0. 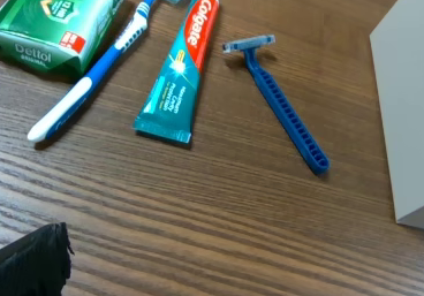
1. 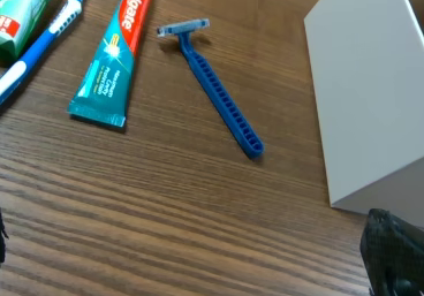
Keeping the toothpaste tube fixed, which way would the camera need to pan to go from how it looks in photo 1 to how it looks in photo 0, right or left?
Left

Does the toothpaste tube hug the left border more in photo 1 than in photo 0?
Yes

